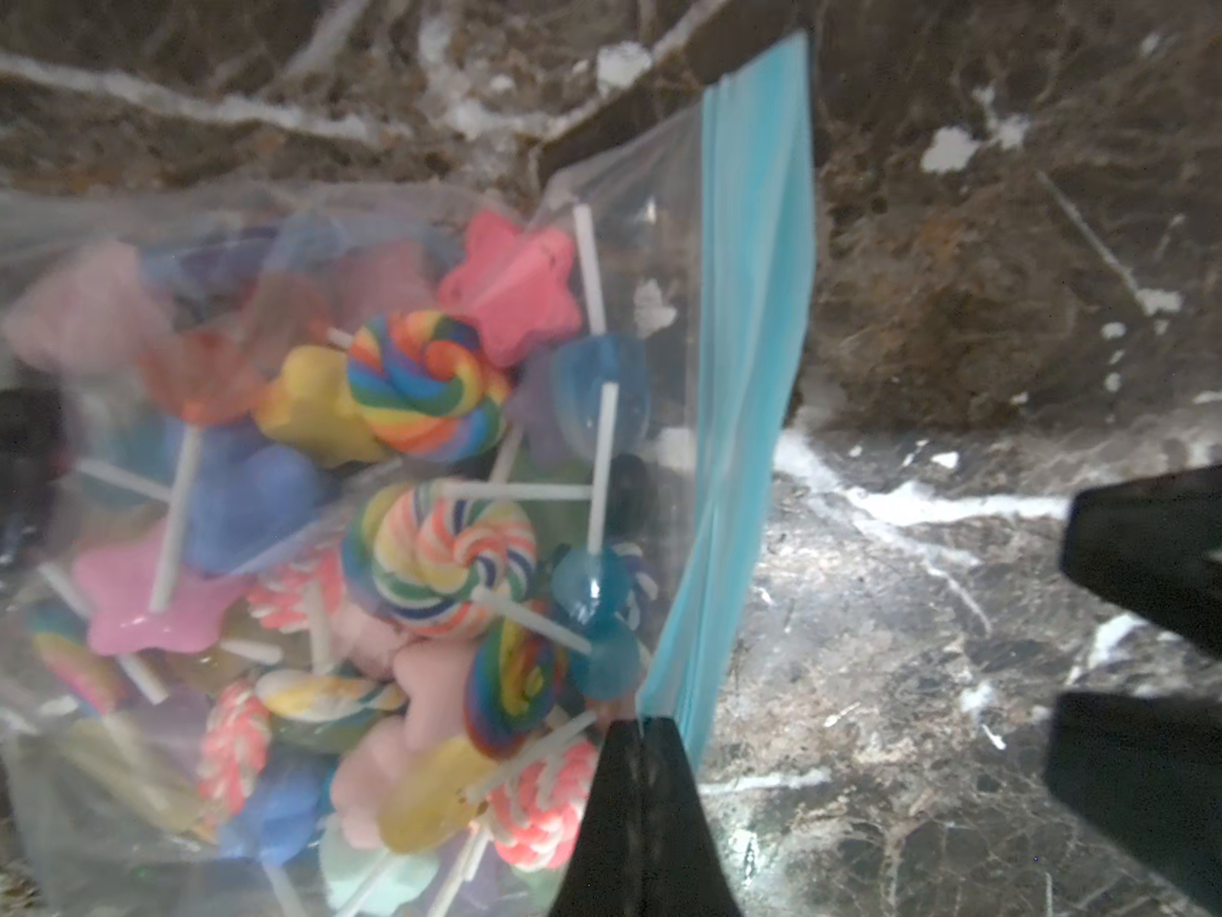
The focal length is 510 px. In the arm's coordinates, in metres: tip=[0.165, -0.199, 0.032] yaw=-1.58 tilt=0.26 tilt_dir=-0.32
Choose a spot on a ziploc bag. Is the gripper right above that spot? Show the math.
Ziploc bag: at (673, 263)
Spot straight below the gripper: (628, 667)
Offset right in the image ≈ 0.009 m
Offset up in the image ≈ 0.083 m
Image right, in the arm's axes = (cos(yaw), sin(yaw)) = (cos(-1.58), sin(-1.58)) = (-0.009, -1.000)
Image up, in the arm's axes = (-sin(yaw), cos(yaw)) = (1.000, -0.009)
Move = offset right × image right + offset up × image up = 0.009 × (-0.009, -1.000) + 0.083 × (1.000, -0.009) = (0.083, -0.010) m
Target = tip + move = (0.165, -0.199) + (0.083, -0.010) = (0.248, -0.209) m
Length of the move = √(0.083² + (-0.010)²) = 0.084 m
Lined up (within 0.02 m)? 0.084 ≥ 0.02, so no
